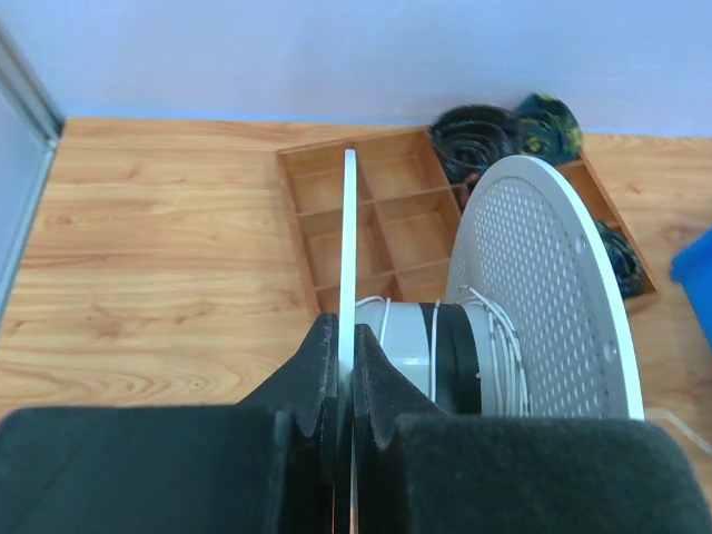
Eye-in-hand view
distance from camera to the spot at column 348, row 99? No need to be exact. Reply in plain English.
The spot at column 348, row 99 is at a depth of 59 cm.
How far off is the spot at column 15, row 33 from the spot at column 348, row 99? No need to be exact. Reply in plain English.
The direct distance between the spot at column 348, row 99 and the spot at column 15, row 33 works out to 36 cm.
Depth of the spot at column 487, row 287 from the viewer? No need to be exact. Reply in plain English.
The spot at column 487, row 287 lies at roughly 19 cm from the camera.
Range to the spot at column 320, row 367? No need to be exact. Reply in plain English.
In this image, the depth of the spot at column 320, row 367 is roughly 10 cm.
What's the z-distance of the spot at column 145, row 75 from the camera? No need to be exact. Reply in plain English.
Relative to the camera, the spot at column 145, row 75 sits at a depth of 55 cm.
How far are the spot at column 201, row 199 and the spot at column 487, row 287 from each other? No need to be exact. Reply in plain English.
The distance separating the spot at column 201, row 199 and the spot at column 487, row 287 is roughly 44 cm.
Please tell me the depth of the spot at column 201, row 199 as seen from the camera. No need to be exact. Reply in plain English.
The camera sees the spot at column 201, row 199 at a depth of 55 cm.
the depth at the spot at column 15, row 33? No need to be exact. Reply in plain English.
The distance from the camera to the spot at column 15, row 33 is 50 cm.
